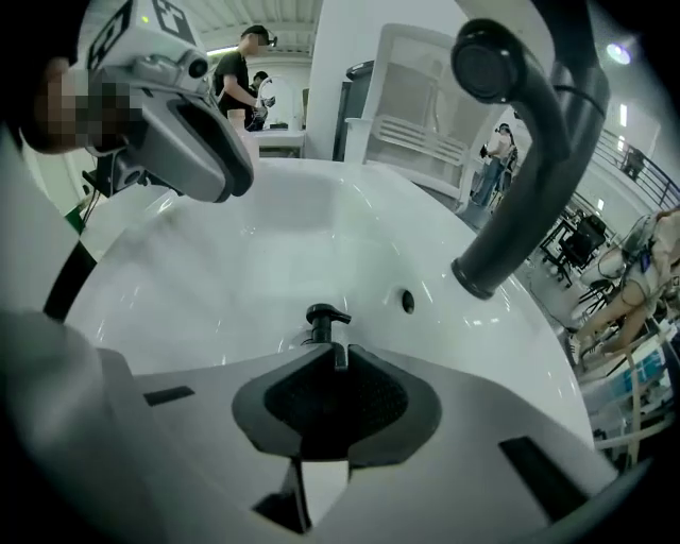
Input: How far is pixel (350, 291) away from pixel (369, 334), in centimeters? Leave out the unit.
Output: 7.2
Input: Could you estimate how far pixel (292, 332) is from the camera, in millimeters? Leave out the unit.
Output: 195
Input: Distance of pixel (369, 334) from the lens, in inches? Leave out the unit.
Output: 6.7
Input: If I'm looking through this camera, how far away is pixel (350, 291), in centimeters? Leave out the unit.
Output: 22.8
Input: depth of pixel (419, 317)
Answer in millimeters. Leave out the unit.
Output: 112
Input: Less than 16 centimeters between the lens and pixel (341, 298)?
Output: Nope.
